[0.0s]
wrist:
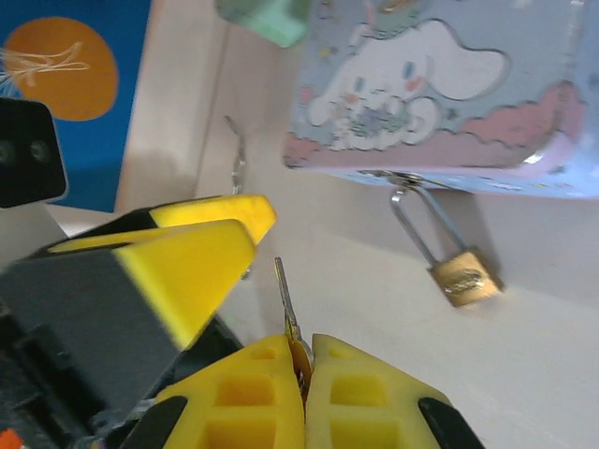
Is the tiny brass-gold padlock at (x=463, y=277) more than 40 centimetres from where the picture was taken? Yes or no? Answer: no
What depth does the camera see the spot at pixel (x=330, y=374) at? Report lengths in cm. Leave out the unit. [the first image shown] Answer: 7.2
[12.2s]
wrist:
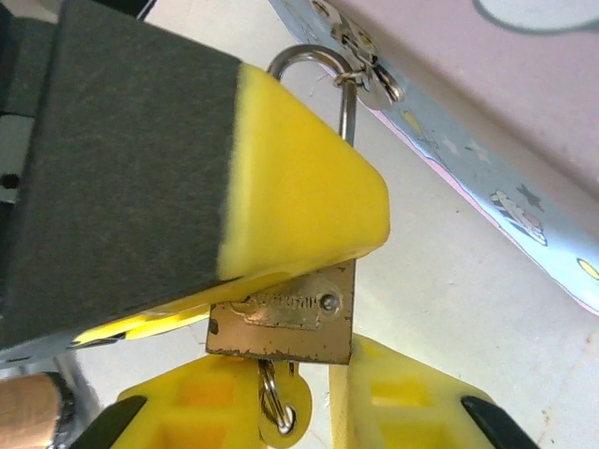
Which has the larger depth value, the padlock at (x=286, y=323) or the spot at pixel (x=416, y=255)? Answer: spot at pixel (x=416, y=255)
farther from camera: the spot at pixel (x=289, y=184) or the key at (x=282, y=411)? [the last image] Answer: key at (x=282, y=411)
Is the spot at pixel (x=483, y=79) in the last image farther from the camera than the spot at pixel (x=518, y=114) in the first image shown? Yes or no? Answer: no
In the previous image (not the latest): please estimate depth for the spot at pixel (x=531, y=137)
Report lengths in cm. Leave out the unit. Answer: 11.6
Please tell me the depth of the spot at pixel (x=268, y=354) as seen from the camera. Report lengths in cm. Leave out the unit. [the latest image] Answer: 7.3
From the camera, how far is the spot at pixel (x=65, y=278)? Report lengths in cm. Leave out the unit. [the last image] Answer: 4.9
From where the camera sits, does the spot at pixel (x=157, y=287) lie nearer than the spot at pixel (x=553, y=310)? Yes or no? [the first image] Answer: yes
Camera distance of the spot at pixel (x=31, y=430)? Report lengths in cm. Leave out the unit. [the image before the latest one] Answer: 11.7
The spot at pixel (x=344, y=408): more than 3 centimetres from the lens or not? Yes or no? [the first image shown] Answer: yes
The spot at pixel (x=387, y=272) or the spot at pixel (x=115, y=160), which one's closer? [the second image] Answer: spot at pixel (x=115, y=160)
